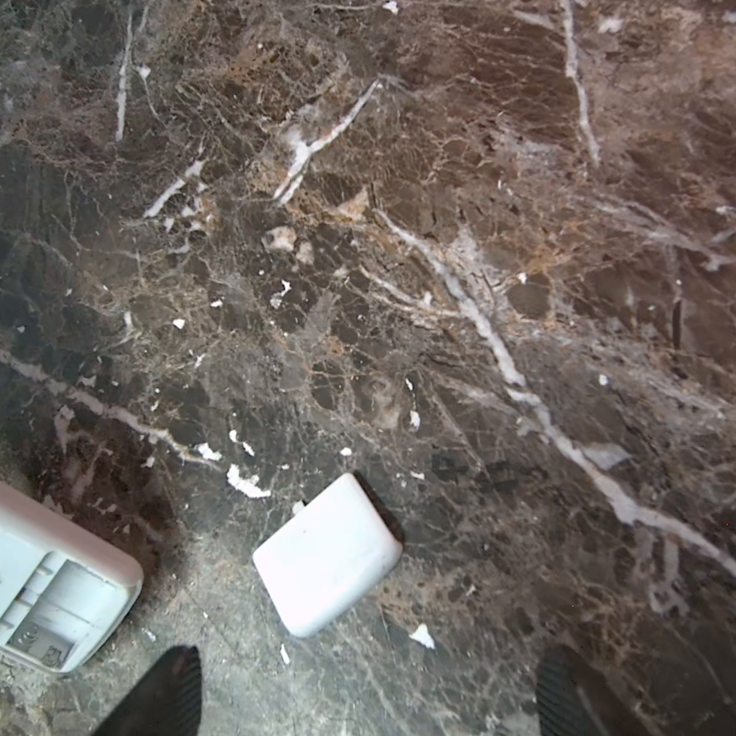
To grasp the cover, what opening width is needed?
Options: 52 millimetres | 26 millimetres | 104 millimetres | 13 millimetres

52 millimetres

